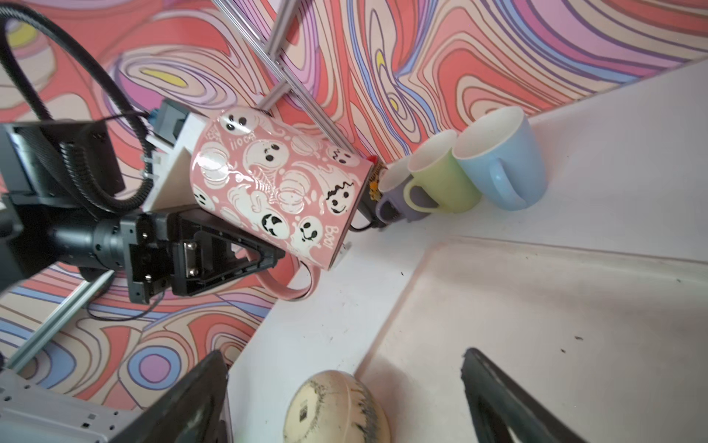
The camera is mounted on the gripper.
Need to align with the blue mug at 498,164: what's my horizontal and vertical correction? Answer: In the plane perpendicular to the gripper's axis, the tool must move to align with the blue mug at 498,164 by 17.4 cm right and 1.9 cm up.
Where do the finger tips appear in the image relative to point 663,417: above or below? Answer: In the image, the finger tips are above point 663,417.
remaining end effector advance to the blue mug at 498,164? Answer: In the gripper's forward direction, the gap from the tips to the blue mug at 498,164 measures 19.8 cm.
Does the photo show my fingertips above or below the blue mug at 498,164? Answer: In the photo, the fingertips are below the blue mug at 498,164.
